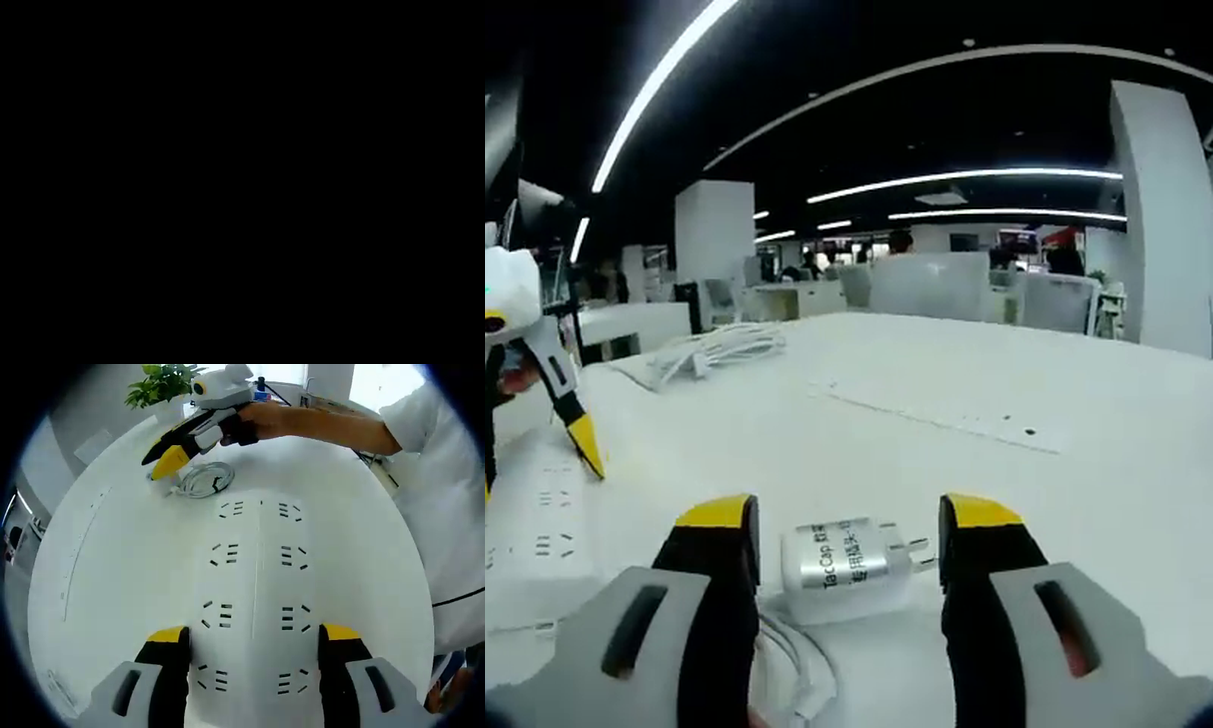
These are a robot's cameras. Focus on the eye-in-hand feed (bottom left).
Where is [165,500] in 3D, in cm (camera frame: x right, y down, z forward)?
(-11.5, -7.2, 18.9)

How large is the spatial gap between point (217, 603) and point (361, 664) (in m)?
0.093

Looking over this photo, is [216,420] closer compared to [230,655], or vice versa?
[230,655]

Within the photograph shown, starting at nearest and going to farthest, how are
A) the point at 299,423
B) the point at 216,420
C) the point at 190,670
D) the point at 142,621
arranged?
1. the point at 190,670
2. the point at 142,621
3. the point at 216,420
4. the point at 299,423

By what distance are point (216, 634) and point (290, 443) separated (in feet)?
1.123

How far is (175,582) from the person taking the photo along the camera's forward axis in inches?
5.31

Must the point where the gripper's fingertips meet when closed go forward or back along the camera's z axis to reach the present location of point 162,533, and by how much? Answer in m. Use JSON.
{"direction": "forward", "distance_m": 0.038}

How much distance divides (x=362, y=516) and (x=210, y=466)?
0.744 feet

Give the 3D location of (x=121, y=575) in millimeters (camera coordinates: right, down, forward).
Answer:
(-144, 26, 138)

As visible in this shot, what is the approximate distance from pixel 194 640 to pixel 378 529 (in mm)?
233

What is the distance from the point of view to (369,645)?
0.099 m

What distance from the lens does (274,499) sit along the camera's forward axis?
135 mm

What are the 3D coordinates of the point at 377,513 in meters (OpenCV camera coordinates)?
(0.185, -0.057, 0.172)

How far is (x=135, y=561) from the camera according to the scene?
0.147m

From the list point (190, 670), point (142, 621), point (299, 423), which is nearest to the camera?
point (190, 670)

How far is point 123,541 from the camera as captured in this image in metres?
0.160

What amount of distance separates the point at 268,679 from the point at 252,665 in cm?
1.3

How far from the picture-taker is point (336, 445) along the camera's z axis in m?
0.277

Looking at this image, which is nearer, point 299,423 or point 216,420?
point 216,420

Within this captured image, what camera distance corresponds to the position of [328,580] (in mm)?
132

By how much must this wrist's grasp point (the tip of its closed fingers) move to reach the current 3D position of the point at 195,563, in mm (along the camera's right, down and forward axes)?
(-48, -40, 19)

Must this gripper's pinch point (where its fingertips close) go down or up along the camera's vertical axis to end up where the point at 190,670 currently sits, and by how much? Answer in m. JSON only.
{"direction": "down", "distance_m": 0.026}

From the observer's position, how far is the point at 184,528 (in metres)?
0.164

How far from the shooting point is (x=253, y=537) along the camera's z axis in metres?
0.116

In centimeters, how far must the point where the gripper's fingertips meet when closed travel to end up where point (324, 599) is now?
6.9

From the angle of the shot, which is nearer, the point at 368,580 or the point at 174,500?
the point at 368,580
